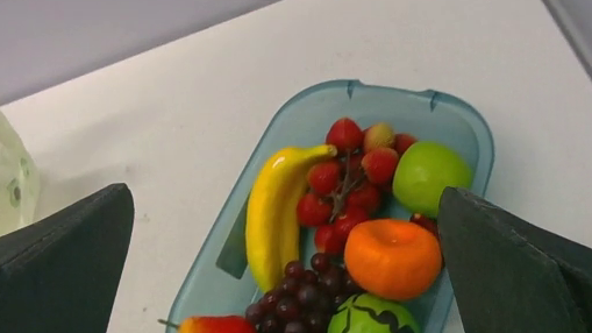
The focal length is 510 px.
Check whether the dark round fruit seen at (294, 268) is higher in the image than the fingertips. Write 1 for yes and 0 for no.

0.

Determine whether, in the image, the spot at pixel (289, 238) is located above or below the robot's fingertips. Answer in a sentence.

The spot at pixel (289, 238) appears below the robot's fingertips in the image.

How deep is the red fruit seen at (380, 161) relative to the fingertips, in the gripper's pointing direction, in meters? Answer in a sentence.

Projected onto the approach axis, the distance from the fingertips to the red fruit seen at (380, 161) comes to 0.228 m.

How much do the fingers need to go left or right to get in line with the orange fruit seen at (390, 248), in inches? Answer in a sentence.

The left-right offset of the orange fruit seen at (390, 248) with respect to the end effector is 3.5 in right.

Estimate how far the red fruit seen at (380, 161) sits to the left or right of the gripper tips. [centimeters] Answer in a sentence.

The off-center distance of the red fruit seen at (380, 161) from the gripper centerline is 9.4 cm right.

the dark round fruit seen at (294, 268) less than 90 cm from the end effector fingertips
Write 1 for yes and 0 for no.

1

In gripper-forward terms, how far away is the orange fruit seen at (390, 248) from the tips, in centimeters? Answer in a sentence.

Only counting the approach direction, the orange fruit seen at (390, 248) is forward of the fingertip plane by 12.1 cm.

